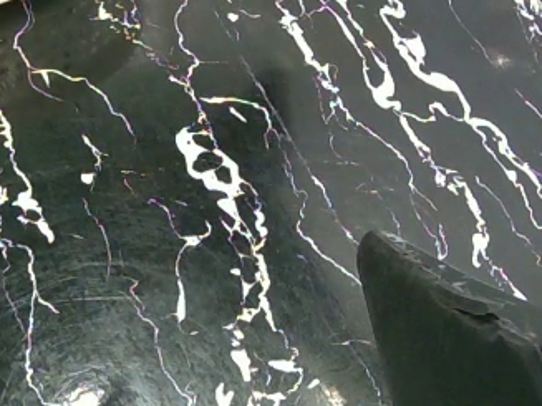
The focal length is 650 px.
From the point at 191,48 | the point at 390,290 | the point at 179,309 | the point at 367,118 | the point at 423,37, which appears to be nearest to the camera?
the point at 390,290

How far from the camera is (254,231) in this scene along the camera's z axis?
0.324 m

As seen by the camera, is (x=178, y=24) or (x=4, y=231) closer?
(x=4, y=231)

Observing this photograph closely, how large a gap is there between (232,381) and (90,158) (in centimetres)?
12.2

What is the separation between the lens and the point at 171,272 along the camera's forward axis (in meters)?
0.298

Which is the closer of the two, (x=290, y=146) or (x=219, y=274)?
(x=219, y=274)

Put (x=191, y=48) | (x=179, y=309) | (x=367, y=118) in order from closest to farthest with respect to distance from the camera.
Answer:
(x=179, y=309), (x=191, y=48), (x=367, y=118)

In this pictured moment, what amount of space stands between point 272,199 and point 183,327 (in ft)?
0.272

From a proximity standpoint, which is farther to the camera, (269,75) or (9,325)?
(269,75)

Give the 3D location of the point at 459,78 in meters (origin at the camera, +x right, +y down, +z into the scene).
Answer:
(0.119, -0.080, 0.427)

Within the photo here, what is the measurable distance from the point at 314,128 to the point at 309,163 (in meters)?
0.023

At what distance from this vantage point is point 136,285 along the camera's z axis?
0.948 feet

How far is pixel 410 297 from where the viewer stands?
0.413ft

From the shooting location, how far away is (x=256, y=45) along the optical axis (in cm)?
36.9

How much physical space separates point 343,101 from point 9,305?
0.712 feet

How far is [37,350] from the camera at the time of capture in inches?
10.27

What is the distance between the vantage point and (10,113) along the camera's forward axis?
293mm

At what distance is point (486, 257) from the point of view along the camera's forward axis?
379 mm

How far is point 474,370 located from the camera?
0.100m

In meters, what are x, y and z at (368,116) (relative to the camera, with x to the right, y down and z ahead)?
(0.056, -0.050, 0.383)

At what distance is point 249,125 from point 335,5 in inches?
4.49

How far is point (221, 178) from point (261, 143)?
1.29 inches

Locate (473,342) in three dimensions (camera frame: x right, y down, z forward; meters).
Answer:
(0.029, 0.020, 0.101)
